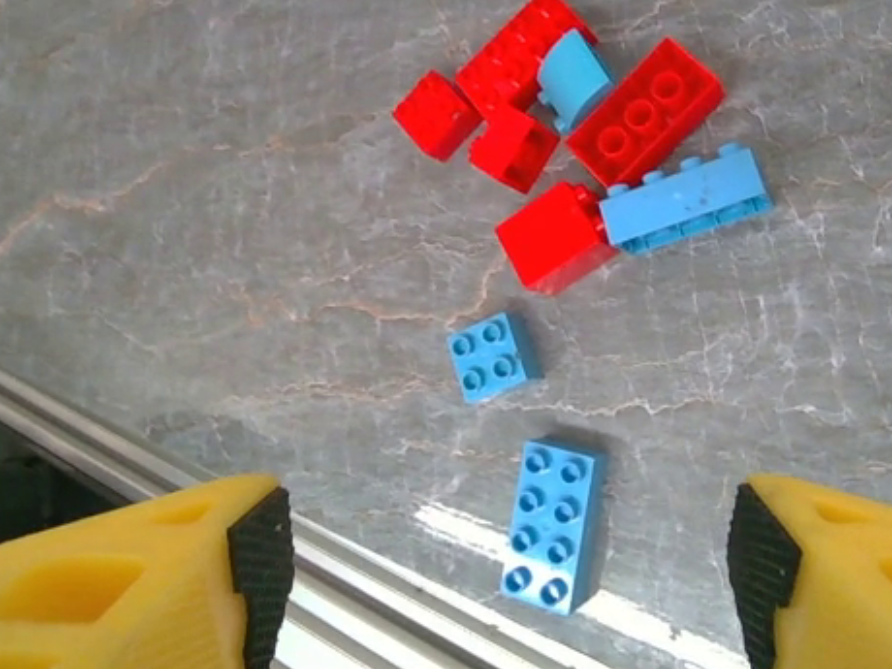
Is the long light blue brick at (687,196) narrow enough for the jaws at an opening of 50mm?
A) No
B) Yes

B)

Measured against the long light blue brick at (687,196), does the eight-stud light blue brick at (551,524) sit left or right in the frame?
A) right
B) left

B)

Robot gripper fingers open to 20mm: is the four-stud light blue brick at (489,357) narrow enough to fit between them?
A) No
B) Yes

A)

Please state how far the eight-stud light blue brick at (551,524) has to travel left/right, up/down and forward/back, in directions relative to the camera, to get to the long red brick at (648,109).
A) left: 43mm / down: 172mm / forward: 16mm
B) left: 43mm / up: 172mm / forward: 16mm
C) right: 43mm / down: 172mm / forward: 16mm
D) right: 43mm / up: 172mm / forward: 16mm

D)

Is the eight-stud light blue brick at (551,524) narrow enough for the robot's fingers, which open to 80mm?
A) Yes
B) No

A)

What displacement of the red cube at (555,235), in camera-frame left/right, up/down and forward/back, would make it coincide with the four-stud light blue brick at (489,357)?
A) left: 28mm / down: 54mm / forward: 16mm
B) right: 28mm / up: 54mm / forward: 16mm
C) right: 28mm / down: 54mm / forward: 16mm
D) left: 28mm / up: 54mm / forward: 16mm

A)

